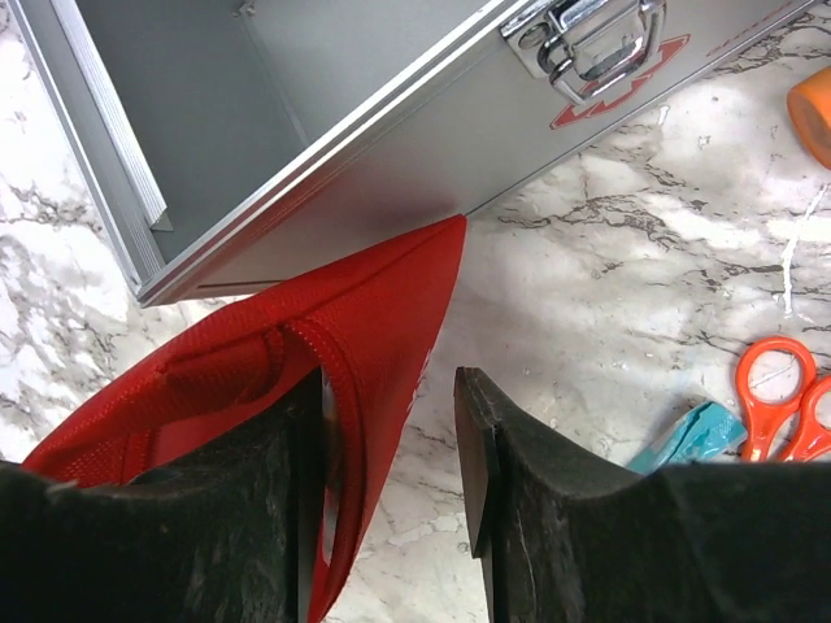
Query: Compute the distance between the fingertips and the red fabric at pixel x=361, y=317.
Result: Around 3.4 cm to the red fabric at pixel x=361, y=317.
